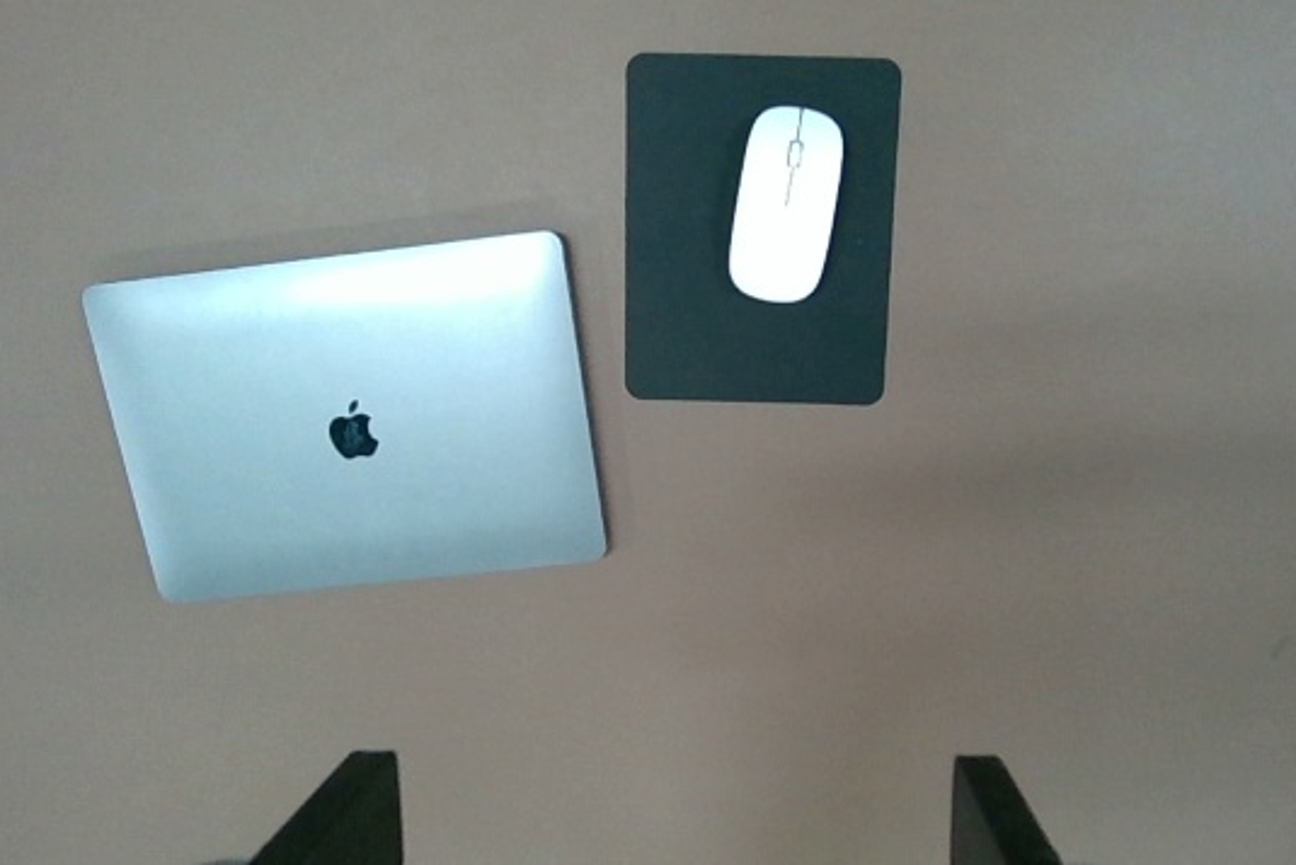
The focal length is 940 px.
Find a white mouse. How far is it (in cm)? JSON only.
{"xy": [793, 158], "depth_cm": 54.9}
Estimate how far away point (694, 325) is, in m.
0.59
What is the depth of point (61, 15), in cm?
55.4
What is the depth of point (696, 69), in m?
0.56
